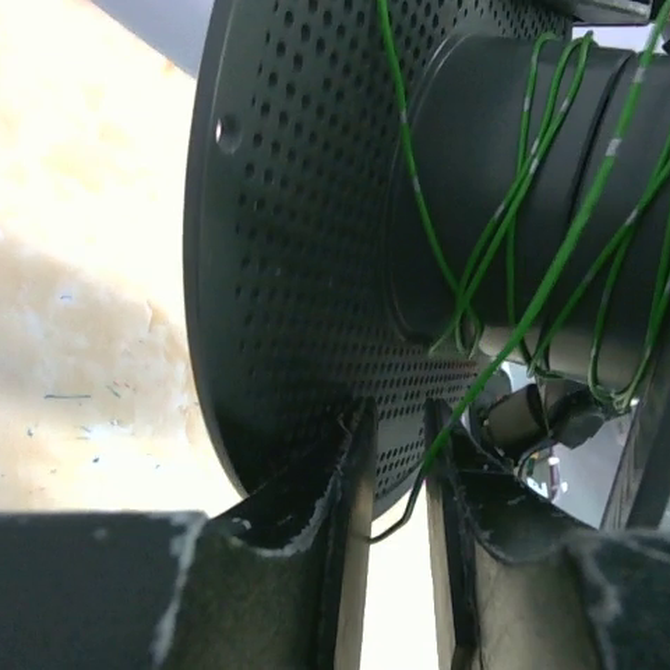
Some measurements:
How far does the arm still need to advance before the fingertips are even with the black spool at [466, 108]?
A. 4.2 cm B. 6.8 cm
-> A. 4.2 cm
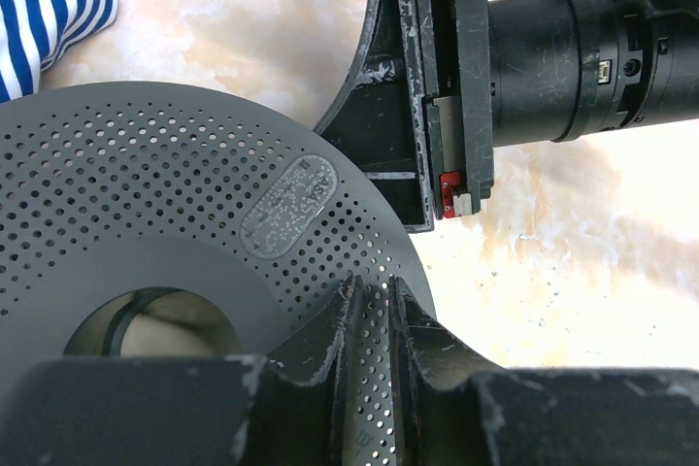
How far does the arm still need to advance before the fingertips are even with the black round spool at [117, 174]?
A. 2.4 cm B. 1.1 cm
-> A. 2.4 cm
